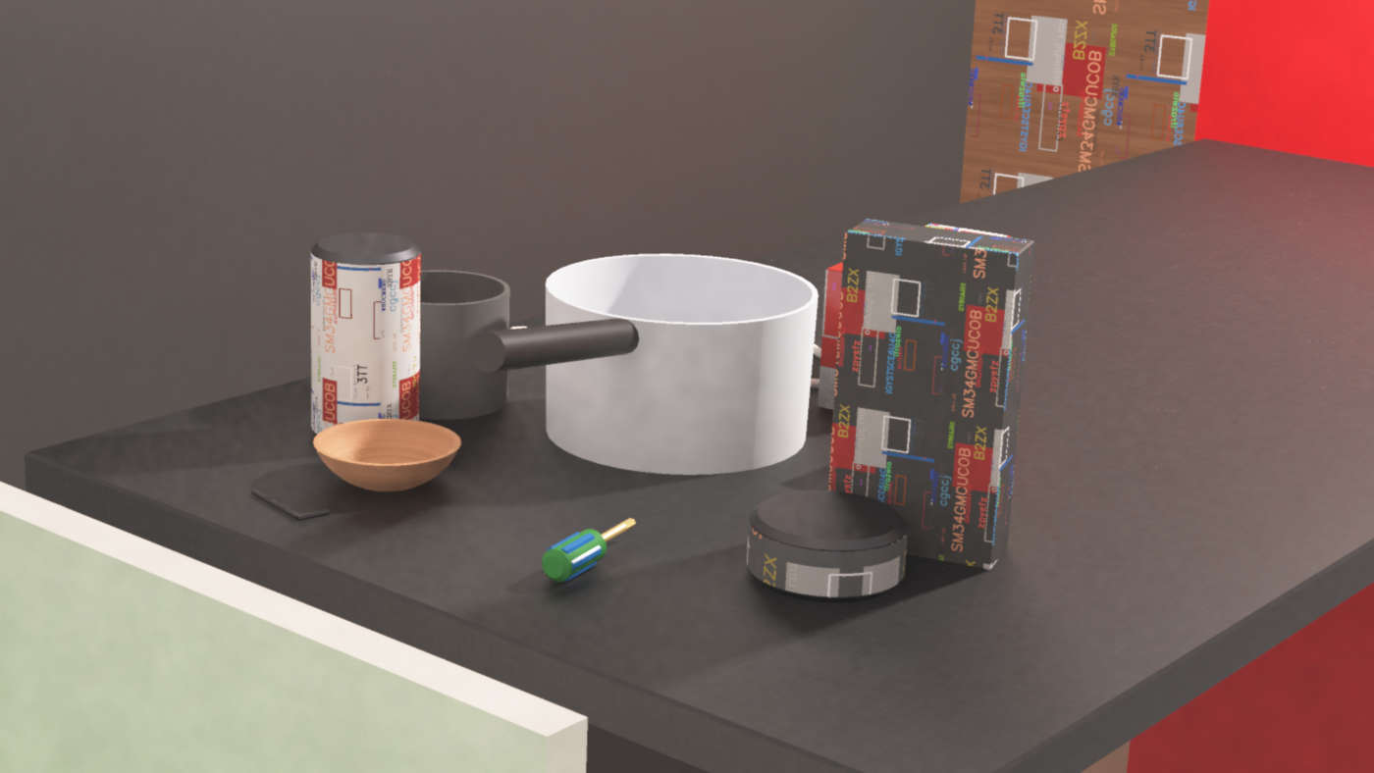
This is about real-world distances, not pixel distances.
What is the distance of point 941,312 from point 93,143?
0.802 meters

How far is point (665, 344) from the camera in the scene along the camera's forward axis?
1.380 metres

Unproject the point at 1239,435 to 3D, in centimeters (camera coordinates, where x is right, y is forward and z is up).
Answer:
(36.2, 152.6, -3.2)

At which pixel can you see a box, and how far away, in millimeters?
[932,382], 1259 millimeters

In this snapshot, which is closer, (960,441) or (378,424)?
(960,441)

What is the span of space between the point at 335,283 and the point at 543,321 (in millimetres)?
342

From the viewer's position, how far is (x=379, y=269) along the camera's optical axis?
1.391 metres

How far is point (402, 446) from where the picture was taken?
1400mm

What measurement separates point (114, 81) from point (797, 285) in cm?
60.4

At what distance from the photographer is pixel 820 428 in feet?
4.932

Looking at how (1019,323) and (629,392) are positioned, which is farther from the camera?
(629,392)

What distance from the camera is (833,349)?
5.017 ft

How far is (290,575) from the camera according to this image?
1.259 metres

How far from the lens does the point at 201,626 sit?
867 mm

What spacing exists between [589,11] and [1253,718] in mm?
1131

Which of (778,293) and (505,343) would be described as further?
(778,293)

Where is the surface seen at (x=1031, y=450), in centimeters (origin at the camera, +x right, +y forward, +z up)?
(21.9, 147.7, -4.1)

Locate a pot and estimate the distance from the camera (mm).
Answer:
(669, 368), 1384 mm

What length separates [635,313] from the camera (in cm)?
153.9
